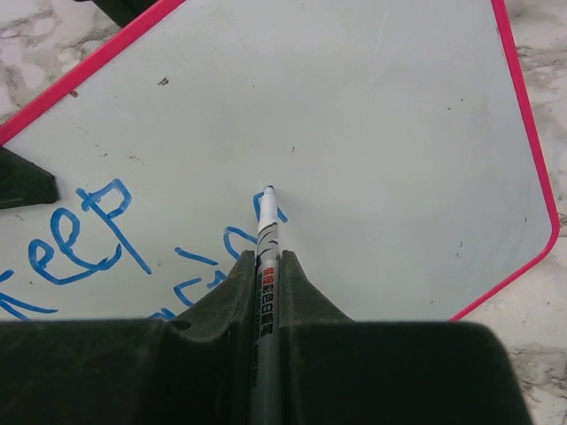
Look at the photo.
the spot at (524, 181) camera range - 22.8 cm.
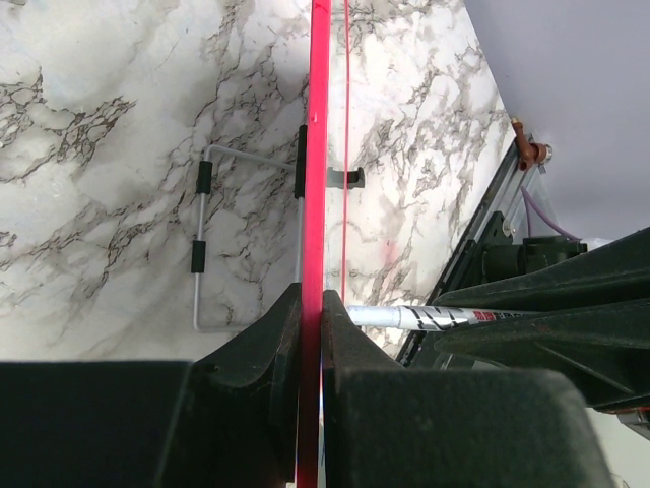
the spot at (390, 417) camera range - 3.2 cm.
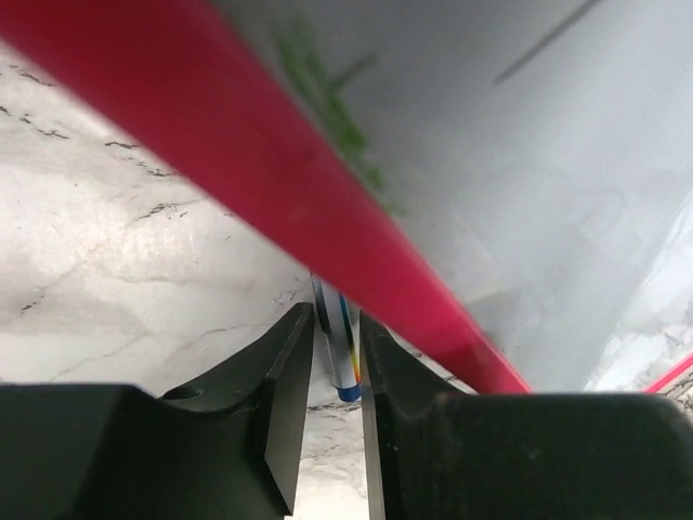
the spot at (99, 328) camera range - 14.0 cm.
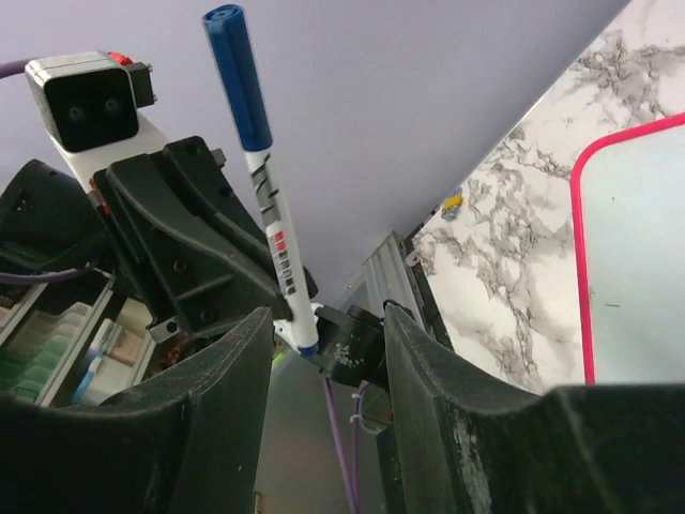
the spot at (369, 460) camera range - 53.8 cm.
